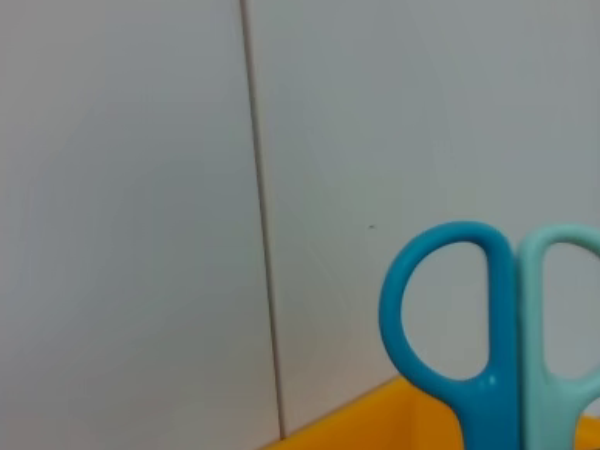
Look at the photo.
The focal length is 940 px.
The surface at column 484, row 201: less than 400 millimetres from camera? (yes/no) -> No.
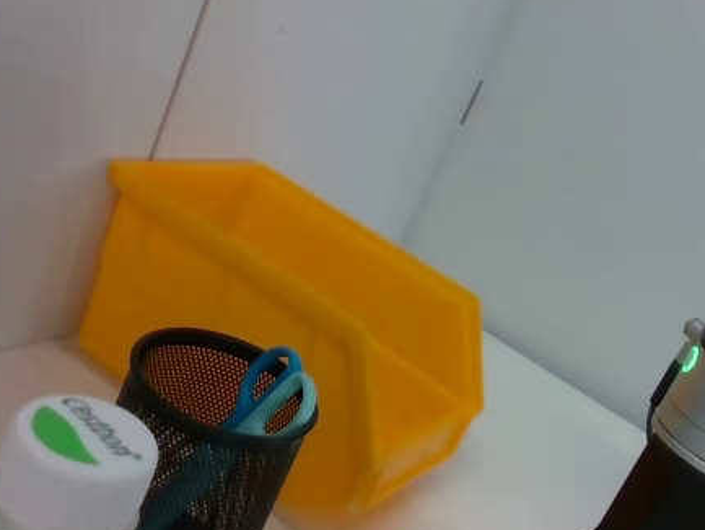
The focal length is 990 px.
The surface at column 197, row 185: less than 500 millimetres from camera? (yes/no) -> No.
